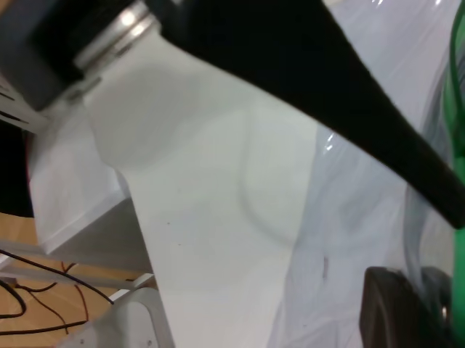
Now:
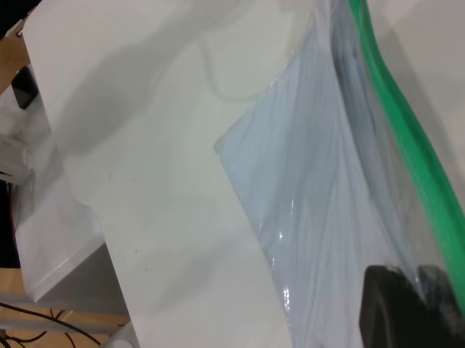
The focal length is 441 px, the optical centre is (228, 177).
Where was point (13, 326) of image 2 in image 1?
[24, 276]
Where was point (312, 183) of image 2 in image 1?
[383, 171]
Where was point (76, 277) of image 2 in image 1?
[91, 233]
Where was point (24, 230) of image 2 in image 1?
[40, 180]
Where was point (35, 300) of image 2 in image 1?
[48, 251]
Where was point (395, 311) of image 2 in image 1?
on the gripper
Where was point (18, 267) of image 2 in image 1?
[31, 216]
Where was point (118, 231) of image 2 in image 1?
[152, 200]
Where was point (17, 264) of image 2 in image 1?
[30, 213]
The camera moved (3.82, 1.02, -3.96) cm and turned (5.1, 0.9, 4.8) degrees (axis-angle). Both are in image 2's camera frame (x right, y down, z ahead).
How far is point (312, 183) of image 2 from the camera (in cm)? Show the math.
In image 1: (383, 171)
Lens distortion: small
Without the rotation = (383, 171) rotated by (-5.1, -0.9, -4.8) degrees = (376, 198)
Shift in x = 376 - 312 = 64 px
Pixels from centre = 376 - 228 = 148 px
Depth = (focal length * move right - pixels from centre * move ahead) / shift = (441 * 3.82 - 148 * (-3.96)) / 64 = (1684.62 - (-586.08)) / 64 = 2270.7 / 64 = 35.5 cm
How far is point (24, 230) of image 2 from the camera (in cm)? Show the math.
In image 1: (40, 180)
Lens distortion: small
Without the rotation = (40, 180) rotated by (-5.1, -0.9, -4.8) degrees = (33, 236)
Shift in x = 33 - 24 = 9 px, too small to triangulate
Depth ≈ 113.6 cm
